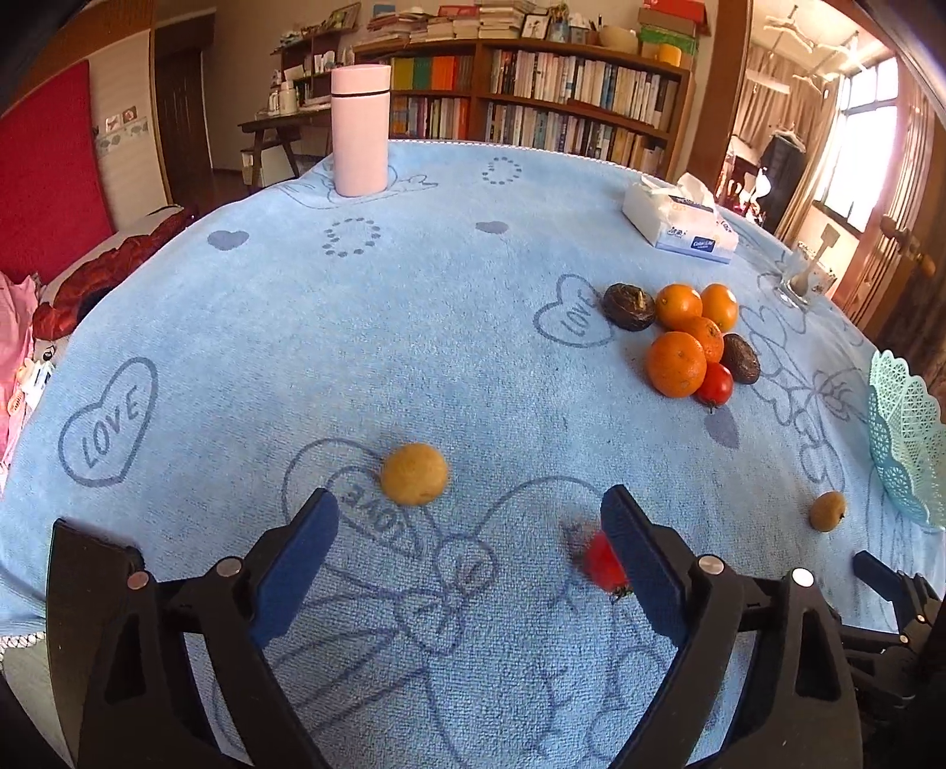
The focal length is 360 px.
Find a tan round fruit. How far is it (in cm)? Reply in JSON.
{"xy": [414, 474], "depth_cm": 13.7}
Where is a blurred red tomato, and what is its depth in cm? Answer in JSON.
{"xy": [603, 561], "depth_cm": 12.1}
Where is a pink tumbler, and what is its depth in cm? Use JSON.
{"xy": [360, 130], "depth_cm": 30.0}
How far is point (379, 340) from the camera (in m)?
0.205
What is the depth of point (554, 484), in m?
0.158
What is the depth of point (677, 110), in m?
0.755
